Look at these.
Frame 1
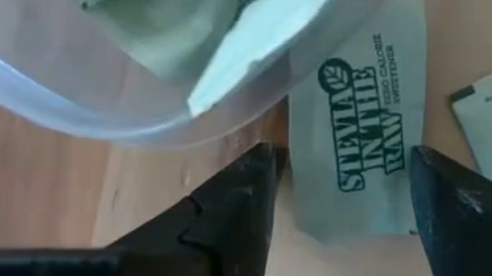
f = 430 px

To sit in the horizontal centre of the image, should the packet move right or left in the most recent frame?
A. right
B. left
B
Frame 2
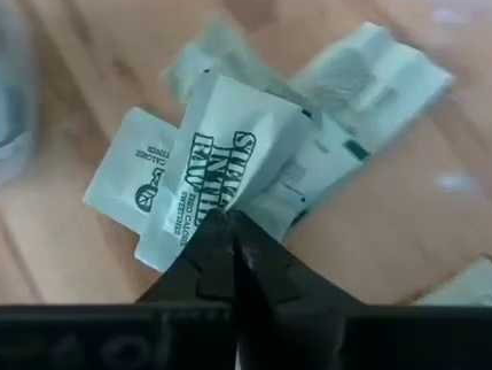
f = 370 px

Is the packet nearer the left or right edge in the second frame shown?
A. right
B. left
B
